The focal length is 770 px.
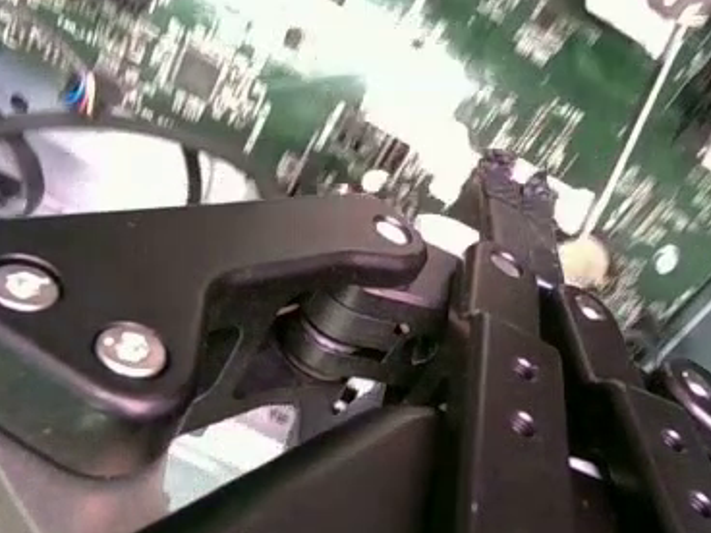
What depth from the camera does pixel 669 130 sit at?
205 millimetres

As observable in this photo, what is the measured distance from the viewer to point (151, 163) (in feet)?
0.83

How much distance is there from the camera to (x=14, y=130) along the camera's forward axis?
22.2cm

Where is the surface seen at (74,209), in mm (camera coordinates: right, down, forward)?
(-94, -19, 270)

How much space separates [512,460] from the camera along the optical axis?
0.246 ft

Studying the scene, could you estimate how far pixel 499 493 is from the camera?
0.07 meters

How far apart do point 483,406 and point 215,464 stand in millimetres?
119

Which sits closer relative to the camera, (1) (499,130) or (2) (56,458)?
(2) (56,458)

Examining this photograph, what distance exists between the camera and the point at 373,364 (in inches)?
4.68

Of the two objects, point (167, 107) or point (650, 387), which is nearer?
point (650, 387)

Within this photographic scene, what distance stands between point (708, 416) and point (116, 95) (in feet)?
0.61

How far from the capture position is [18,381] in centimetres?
6.8

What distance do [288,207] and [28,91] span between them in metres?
0.17

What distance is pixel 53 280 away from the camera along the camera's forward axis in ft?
0.25

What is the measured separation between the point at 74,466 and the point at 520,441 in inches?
1.69

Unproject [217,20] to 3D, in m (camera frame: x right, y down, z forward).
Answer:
(-0.037, -0.066, 0.212)

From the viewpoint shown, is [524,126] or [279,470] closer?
[279,470]

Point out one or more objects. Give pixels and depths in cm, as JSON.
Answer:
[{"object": "motherboard", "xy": [211, 66], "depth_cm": 21.9}]
